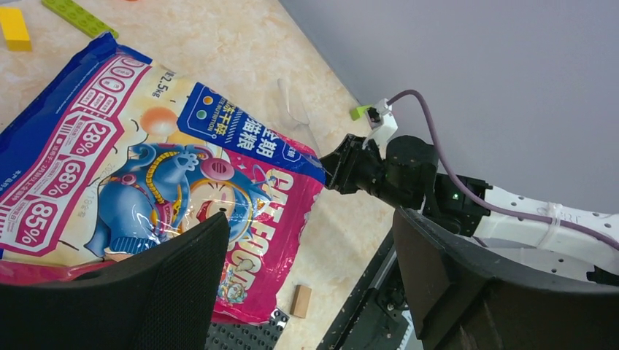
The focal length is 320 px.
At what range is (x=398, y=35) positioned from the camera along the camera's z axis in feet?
2.38

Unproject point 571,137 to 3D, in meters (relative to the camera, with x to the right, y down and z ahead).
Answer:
(0.533, -0.078, 0.647)

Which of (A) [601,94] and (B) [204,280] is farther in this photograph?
(A) [601,94]

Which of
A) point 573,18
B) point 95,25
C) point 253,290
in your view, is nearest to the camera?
point 253,290

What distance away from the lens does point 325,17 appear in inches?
31.41

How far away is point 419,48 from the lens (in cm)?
71.6

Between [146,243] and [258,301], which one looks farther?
[258,301]

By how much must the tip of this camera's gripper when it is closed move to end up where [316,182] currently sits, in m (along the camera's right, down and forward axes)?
(0.002, -0.010, 0.227)

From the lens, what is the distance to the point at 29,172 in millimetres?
293

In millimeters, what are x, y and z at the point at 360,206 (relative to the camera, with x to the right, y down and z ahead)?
(102, 70, 699)

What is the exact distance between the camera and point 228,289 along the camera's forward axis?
13.72 inches

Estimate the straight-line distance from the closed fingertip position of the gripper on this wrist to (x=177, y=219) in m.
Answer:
0.22

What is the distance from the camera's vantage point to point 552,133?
26.04 inches

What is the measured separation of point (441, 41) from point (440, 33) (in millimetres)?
16

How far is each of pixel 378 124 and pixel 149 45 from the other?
41.5 cm

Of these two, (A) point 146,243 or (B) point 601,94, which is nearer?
(A) point 146,243

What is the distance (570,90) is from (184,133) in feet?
2.29

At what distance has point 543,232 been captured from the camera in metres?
0.40

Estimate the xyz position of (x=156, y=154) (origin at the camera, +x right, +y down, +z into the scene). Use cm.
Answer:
(-16.8, -2.1, 33.4)

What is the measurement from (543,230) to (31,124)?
1.961ft

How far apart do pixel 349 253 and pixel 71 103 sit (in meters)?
0.51

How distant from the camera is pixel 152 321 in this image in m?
0.07

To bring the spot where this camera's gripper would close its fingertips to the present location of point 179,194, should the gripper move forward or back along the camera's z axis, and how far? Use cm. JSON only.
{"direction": "forward", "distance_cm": 17.1}

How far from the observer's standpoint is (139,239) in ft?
0.98

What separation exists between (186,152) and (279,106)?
1.106 feet

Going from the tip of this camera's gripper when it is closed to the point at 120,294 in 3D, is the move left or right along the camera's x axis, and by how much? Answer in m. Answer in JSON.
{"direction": "left", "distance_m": 0.039}

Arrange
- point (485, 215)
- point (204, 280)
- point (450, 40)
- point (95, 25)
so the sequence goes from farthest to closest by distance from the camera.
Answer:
point (450, 40) → point (95, 25) → point (485, 215) → point (204, 280)
